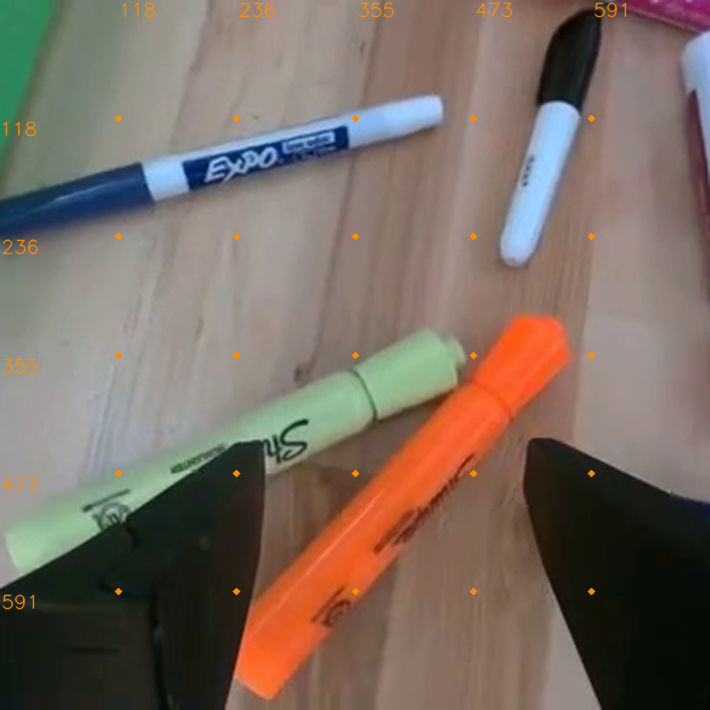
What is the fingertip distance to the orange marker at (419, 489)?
Approx. 5.2 cm.
